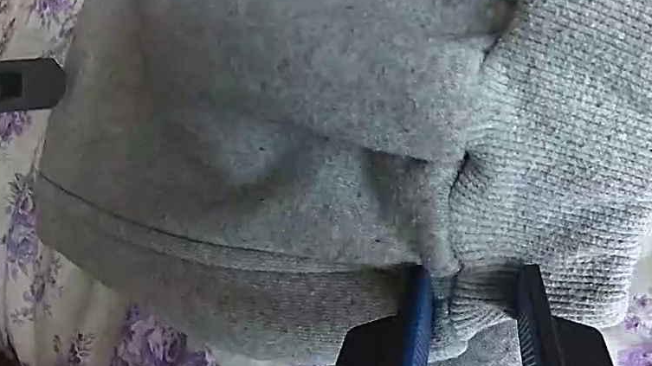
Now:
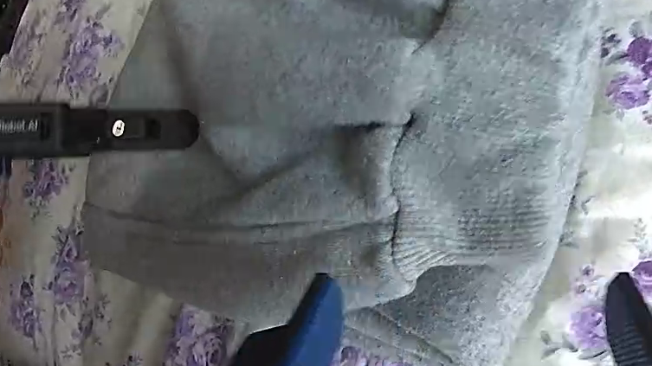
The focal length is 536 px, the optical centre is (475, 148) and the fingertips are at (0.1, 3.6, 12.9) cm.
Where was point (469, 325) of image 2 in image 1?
out of view
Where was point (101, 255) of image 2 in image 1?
[43, 229]
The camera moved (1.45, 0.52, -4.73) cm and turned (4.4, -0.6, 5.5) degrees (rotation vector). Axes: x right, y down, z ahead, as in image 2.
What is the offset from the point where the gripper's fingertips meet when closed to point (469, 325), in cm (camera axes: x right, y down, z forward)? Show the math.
Same point in image 1: out of view, so can't triangulate
Depth by eye ≈ 17.1 cm
Right of the camera ≈ -0.2 cm
Down from the camera ≈ 5.9 cm
Offset = (right, down, depth) - fingertips = (-0.2, 5.9, 17.1) - (0.1, 3.6, 12.9) = (-0.3, 2.3, 4.2) cm
Between the fingers? no
